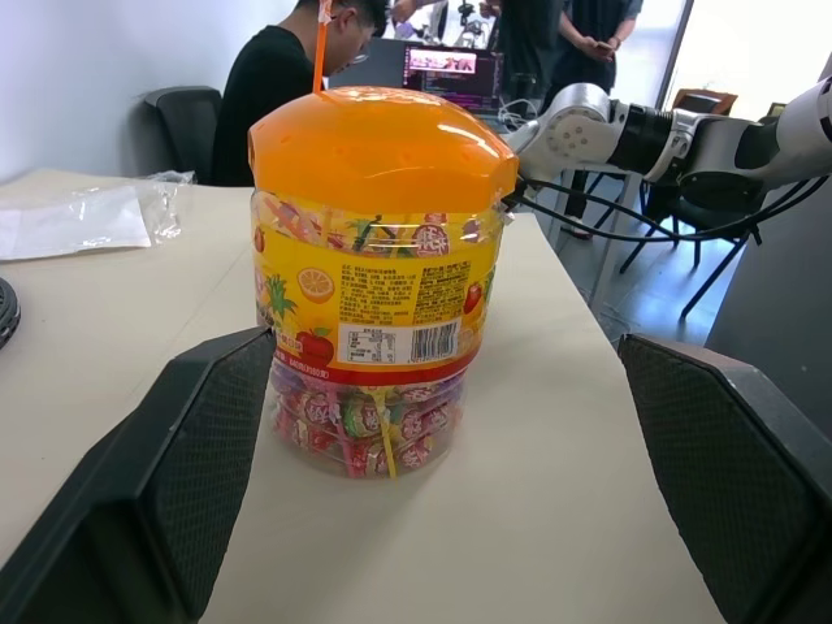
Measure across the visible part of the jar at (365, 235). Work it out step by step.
Actual size ~ 18.4 cm
Edge pixels: (318, 459), (397, 89)
Size in the image = sqrt((397 - 318)**2 + (459 - 89)**2) = 378 px
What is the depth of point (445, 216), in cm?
20.6
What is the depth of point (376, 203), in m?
0.196
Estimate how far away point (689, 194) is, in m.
0.407
